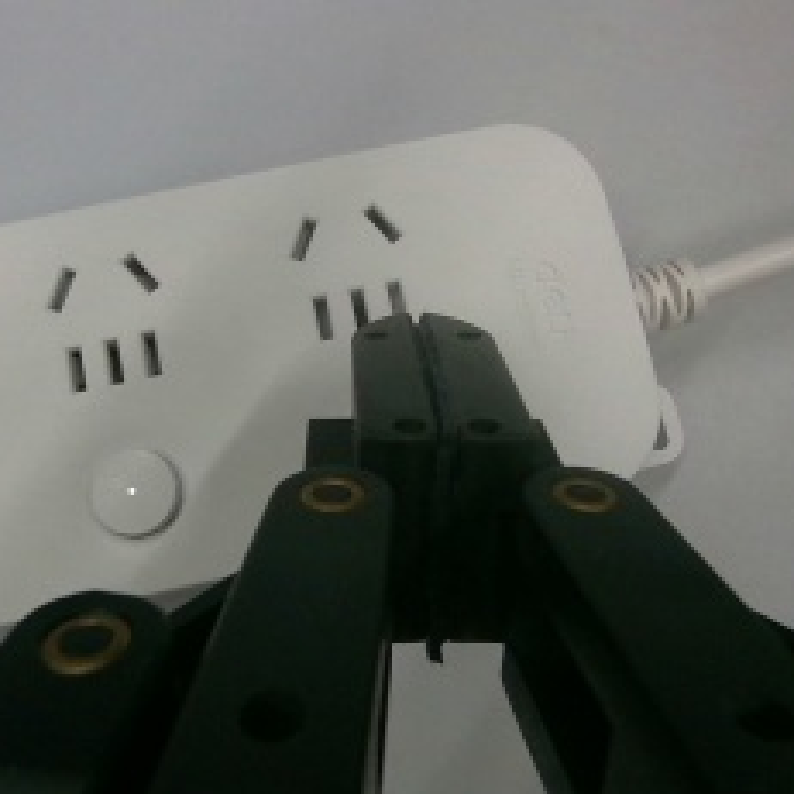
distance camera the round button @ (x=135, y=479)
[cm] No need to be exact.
12
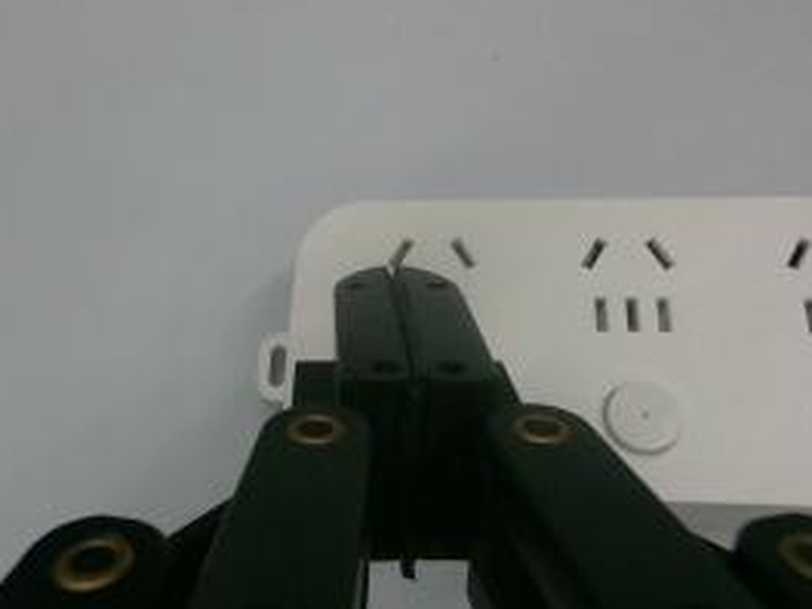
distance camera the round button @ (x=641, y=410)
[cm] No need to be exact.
13
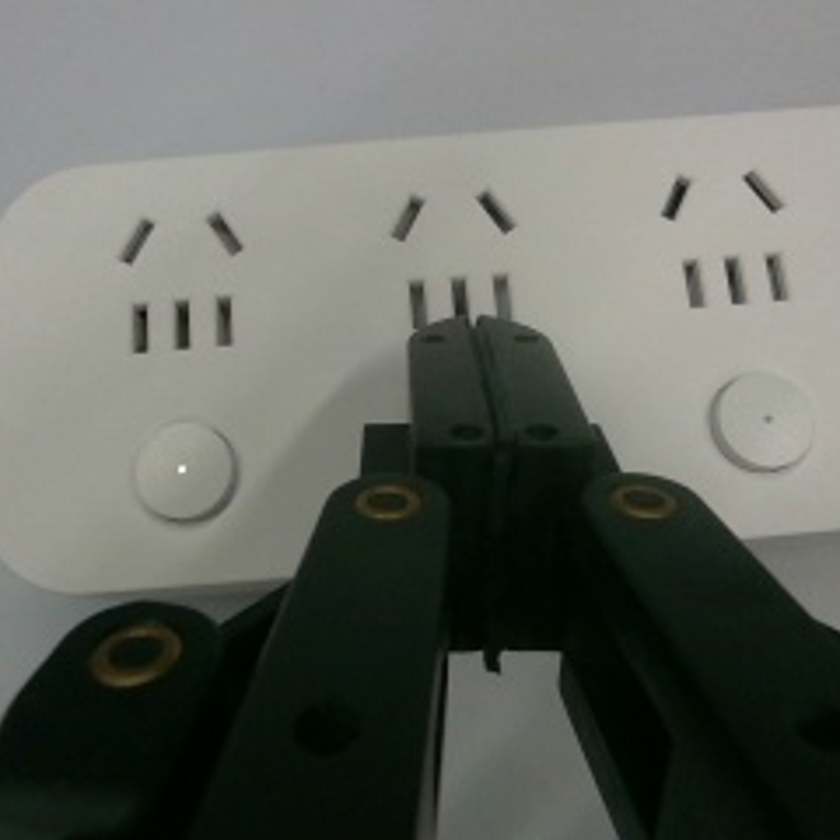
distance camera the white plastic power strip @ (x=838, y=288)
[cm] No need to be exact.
12
